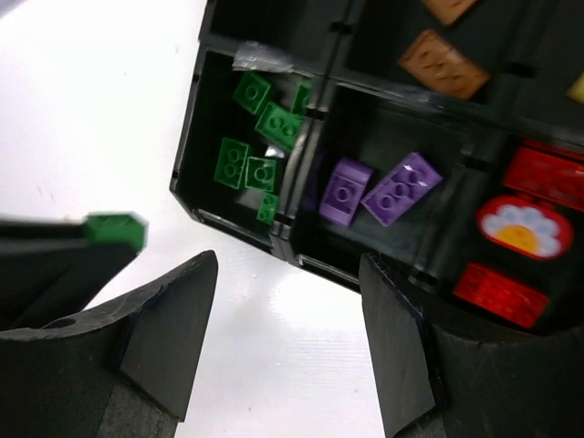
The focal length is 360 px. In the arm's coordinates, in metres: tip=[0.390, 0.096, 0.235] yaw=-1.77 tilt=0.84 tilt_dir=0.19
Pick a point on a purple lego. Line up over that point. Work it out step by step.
Purple lego: pixel (412, 178)
Spot straight below the gripper: (377, 215)
Error right in the picture ~ 0.029 m
Error up in the picture ~ 0.032 m
Picture right, in the arm's axes = (cos(yaw), sin(yaw)) = (cos(-1.77), sin(-1.77)) = (-0.198, -0.980)
Picture up, in the arm's axes = (-sin(yaw), cos(yaw)) = (0.980, -0.198)
Move = error right * picture right + error up * picture up = 0.029 * (-0.198, -0.980) + 0.032 * (0.980, -0.198) = (0.026, -0.035) m
New position = tip + move = (0.390, 0.096) + (0.026, -0.035) = (0.416, 0.061) m
Distance to move = sqrt(0.026**2 + (-0.035)**2) = 0.044 m
Lined up before moving (within 0.02 m)? 0.044 >= 0.02, so no
